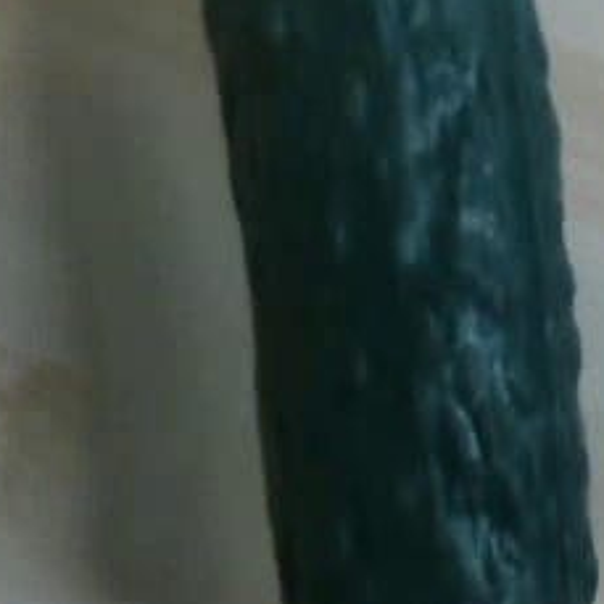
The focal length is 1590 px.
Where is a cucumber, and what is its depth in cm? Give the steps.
Position in the image: (373, 27)
Edges: (262, 439), (576, 399)
Size in the image = sqrt((576 - 262)**2 + (439 - 399)**2) = 317 px
Real size ~ 2.9 cm
Distance = focal length * real size / size in the image = 1590 * 2.9 / 317 = 14.5 cm
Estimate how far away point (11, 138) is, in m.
0.231
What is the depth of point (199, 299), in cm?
23.2
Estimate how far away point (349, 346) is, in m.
0.142
